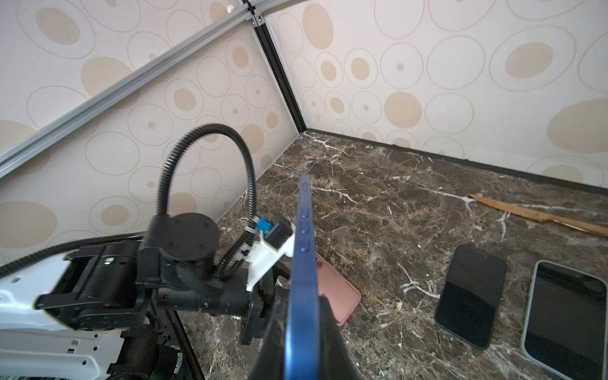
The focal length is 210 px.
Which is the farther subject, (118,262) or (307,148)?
(307,148)

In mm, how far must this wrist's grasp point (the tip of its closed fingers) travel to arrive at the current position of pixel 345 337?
369

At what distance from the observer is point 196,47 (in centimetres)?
57.8

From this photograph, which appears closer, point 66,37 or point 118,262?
point 118,262

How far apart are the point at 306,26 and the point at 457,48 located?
385 mm

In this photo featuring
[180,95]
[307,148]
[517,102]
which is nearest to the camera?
[517,102]

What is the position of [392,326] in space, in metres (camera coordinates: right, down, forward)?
(0.157, 0.229, 0.376)

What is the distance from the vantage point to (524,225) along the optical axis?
0.40 m

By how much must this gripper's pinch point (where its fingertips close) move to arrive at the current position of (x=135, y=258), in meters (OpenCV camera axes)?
(-0.193, 0.025, 0.149)

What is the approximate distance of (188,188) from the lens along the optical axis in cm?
69.3

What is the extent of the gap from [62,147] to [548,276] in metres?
0.96

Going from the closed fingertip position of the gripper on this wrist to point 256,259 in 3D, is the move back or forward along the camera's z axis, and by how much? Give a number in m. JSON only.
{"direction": "forward", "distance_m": 0.178}

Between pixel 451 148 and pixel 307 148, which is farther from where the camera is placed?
pixel 307 148

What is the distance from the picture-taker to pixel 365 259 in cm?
46.5

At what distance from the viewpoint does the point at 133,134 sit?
55.8 cm

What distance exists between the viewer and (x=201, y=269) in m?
0.21

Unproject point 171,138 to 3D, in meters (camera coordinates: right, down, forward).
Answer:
(-0.389, -0.137, 0.621)

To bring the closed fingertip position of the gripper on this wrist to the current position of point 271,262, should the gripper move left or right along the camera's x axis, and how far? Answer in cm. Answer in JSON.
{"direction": "left", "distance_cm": 4.0}

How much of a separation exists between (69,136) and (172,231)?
19.81 inches

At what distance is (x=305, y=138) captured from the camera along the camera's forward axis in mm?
849

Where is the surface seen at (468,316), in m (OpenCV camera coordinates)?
(0.267, 0.195, 0.345)

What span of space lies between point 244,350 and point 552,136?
73.3 centimetres

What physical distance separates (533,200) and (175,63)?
2.846 ft

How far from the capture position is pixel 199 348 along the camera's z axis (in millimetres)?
477

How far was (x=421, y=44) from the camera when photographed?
1.485 ft

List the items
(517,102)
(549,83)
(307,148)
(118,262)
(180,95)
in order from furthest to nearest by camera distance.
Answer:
(307,148) → (180,95) → (517,102) → (549,83) → (118,262)

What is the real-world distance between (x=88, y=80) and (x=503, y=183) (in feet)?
3.08
